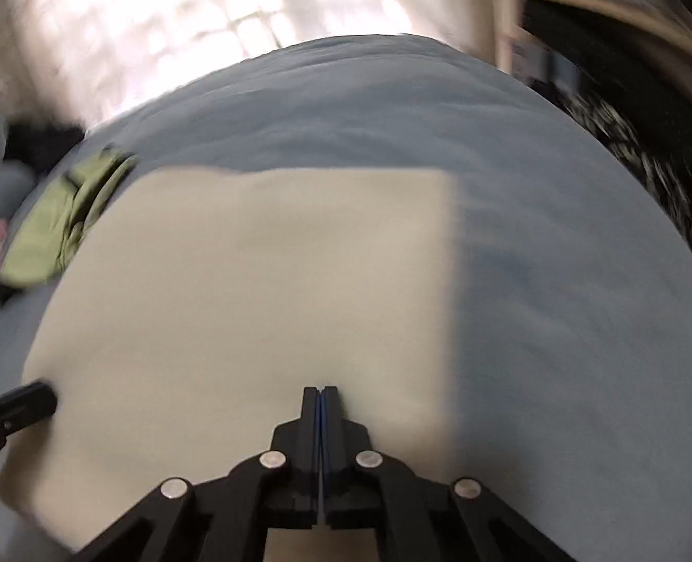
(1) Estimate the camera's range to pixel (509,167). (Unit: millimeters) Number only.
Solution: 277
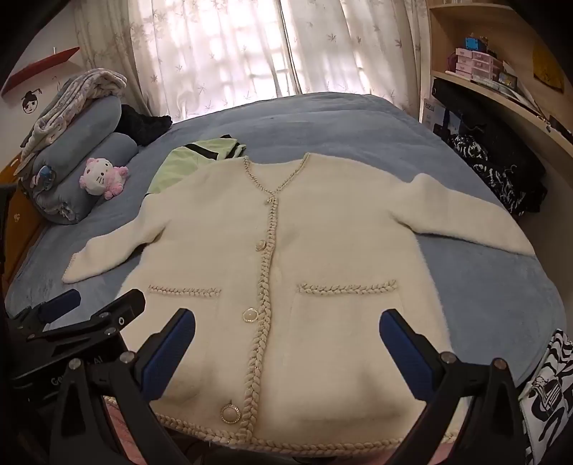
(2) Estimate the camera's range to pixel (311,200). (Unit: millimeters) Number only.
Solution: 449
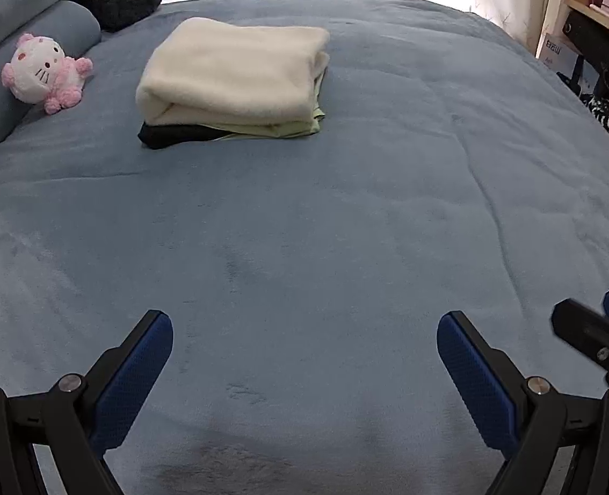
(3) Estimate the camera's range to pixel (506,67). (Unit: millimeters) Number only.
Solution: 662
